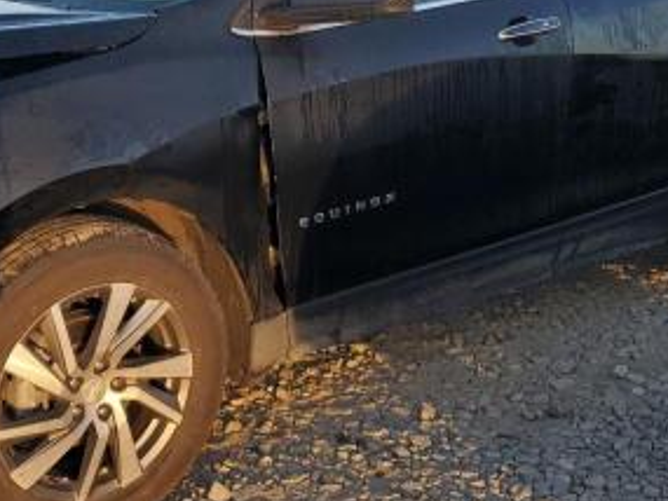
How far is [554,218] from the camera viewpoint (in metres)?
3.95

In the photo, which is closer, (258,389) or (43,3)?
(43,3)

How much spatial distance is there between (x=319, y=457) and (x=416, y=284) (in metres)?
0.57

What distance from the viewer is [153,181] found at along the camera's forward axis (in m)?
2.91

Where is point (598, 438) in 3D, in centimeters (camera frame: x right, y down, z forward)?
(76, 54, 368)

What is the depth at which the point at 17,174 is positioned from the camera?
266cm

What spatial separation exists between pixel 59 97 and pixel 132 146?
0.21 meters

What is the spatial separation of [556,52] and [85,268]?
1.73 metres

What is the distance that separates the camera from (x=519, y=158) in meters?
3.74

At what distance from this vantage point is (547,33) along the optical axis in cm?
373

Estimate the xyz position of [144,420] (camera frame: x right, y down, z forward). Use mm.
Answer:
(-479, 427, 3046)

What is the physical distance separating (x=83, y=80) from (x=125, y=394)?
0.78 metres

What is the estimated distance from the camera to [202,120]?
2975 millimetres

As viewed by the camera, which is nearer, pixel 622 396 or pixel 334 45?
pixel 334 45

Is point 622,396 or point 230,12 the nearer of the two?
point 230,12

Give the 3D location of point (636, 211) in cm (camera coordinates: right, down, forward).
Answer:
(102, -14, 425)

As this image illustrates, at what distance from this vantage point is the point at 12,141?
266 cm

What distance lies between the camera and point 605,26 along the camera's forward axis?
3910 mm

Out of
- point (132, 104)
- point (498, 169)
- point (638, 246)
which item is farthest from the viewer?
point (638, 246)

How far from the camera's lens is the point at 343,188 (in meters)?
3.29

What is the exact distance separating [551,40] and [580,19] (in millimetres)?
162

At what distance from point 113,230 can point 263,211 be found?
472 millimetres

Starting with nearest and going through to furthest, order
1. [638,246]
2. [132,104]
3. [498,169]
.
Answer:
[132,104]
[498,169]
[638,246]
